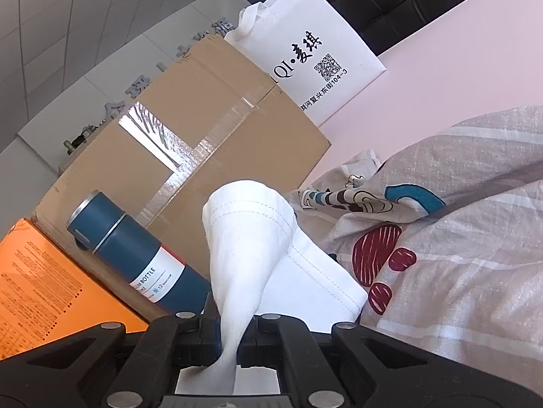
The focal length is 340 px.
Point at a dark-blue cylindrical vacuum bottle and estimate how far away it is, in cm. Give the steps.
Pixel: (101, 228)
Edge pixels: (124, 277), (156, 238)
Size in pixels = √((156 - 124)² + (277 - 238)²) = 50 px
Real size ≈ 6.2 cm
Distance from the camera = focal length × real size / size in pixels = 340 × 6.2 / 50 = 42.2 cm
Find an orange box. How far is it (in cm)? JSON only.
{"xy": [30, 297], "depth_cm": 41.4}
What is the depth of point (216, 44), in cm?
52.1
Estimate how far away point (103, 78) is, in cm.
427.3
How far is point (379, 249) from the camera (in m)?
0.219
